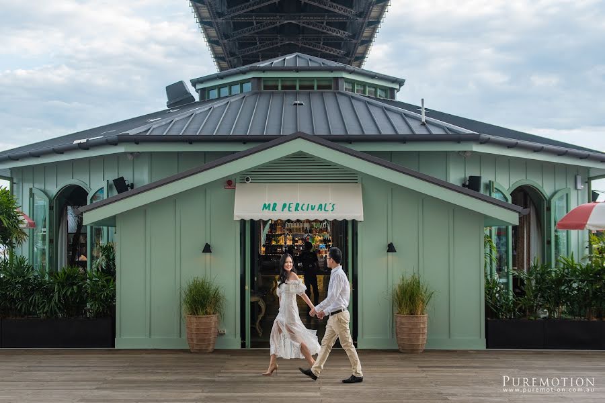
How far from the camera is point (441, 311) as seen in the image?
33.7 ft

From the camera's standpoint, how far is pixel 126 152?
1297cm

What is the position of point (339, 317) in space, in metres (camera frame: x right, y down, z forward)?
(0.52, 1.61, 7.79)

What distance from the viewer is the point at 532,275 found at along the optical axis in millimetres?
11211

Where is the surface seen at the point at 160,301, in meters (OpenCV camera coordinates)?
(-2.59, 1.83, 10.29)

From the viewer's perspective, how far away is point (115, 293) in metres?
10.5

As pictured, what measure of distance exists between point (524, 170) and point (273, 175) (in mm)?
7006

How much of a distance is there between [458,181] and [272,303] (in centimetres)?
616

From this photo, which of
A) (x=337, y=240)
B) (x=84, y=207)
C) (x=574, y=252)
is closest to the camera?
(x=84, y=207)

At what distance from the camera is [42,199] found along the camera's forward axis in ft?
48.5

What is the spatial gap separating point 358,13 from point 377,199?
99.0ft

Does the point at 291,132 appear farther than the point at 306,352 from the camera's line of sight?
Yes

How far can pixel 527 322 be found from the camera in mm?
10234

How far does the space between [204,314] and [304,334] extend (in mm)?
2201

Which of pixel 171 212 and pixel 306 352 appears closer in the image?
pixel 306 352

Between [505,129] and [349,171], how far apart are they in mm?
7867

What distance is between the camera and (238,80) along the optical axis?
57.8 ft

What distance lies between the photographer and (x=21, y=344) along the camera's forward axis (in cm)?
1040

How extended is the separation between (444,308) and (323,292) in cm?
633

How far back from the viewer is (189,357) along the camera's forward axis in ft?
31.4

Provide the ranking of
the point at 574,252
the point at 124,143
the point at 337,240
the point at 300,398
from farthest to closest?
1. the point at 337,240
2. the point at 574,252
3. the point at 124,143
4. the point at 300,398

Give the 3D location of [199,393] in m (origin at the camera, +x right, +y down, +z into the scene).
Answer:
(-1.40, 2.61, 7.65)

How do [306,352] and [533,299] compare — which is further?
[533,299]
